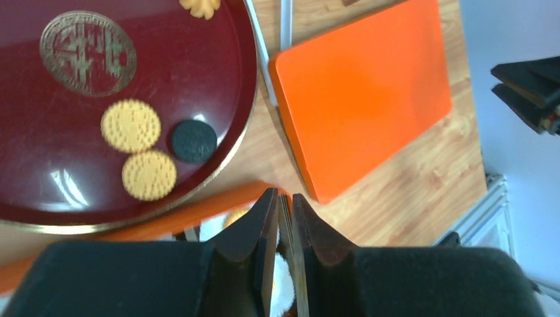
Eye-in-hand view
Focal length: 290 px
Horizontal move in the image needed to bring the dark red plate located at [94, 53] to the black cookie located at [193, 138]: right.
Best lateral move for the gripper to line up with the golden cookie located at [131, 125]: left.
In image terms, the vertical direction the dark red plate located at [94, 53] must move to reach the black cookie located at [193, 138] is down.
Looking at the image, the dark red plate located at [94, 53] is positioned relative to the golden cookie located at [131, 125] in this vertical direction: up.
